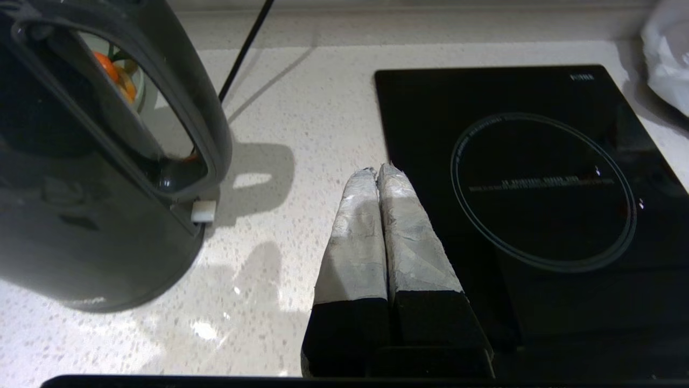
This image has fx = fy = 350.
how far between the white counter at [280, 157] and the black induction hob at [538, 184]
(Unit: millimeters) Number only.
280
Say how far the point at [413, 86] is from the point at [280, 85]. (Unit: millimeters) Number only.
166
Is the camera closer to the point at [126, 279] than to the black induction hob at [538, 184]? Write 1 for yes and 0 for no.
1
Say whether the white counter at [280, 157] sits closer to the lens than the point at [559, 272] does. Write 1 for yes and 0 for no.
0
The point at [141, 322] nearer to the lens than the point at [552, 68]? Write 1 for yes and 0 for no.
1
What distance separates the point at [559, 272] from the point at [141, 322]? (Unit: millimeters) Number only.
376
